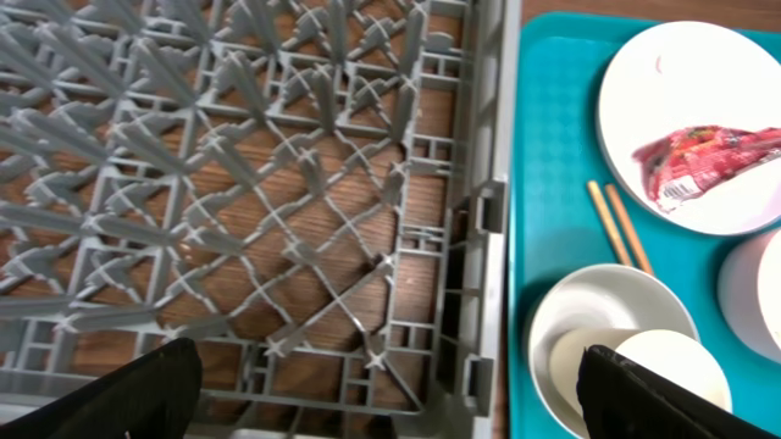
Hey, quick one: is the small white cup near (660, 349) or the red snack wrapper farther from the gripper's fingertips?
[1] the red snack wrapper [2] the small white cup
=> 1
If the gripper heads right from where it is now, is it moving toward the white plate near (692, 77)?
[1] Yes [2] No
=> 1
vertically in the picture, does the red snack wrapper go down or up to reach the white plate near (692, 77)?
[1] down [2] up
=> 2
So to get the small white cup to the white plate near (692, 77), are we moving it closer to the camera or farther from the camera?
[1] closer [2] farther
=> 2
